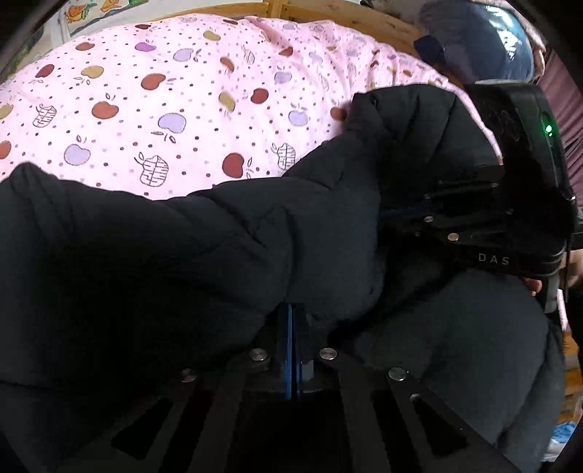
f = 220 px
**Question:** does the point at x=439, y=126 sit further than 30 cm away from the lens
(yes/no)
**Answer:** No

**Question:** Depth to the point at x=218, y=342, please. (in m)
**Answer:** 0.096

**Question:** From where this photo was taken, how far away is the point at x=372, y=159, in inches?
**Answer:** 6.5

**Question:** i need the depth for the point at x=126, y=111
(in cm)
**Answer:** 10.1

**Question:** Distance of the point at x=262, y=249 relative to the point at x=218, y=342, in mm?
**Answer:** 51

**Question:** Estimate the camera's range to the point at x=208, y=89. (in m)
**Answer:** 0.135

